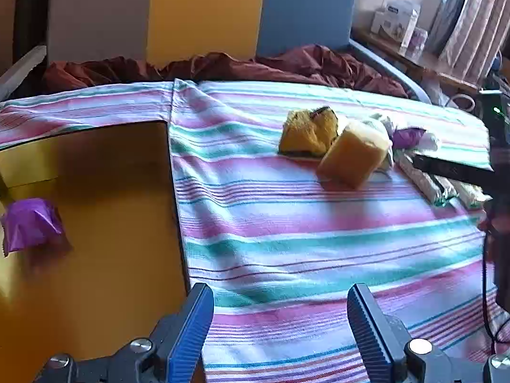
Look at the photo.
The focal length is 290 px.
(1) teleop here, will the yellow sponge seen at x=356, y=154 fit between the pads at 100 mm open? Answer in JSON.
Solution: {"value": true}
